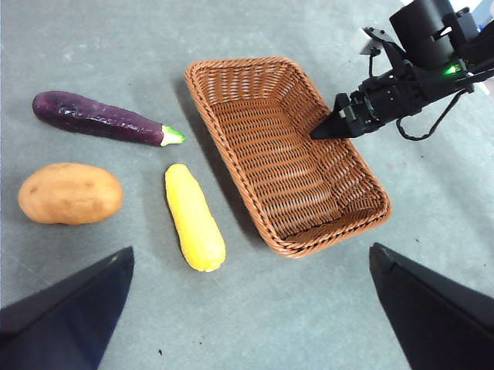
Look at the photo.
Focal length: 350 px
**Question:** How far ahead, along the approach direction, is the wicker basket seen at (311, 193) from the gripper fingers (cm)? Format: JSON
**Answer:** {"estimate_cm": 34.3}

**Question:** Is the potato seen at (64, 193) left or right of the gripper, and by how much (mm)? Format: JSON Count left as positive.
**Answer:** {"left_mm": 177}

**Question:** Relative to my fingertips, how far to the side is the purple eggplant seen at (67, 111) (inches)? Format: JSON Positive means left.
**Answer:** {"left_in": 8.3}

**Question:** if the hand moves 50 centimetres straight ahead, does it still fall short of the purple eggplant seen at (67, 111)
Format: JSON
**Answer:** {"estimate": false}

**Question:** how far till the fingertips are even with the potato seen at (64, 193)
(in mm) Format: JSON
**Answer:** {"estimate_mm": 193}

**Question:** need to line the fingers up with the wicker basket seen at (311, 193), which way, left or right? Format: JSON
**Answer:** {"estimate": "right"}

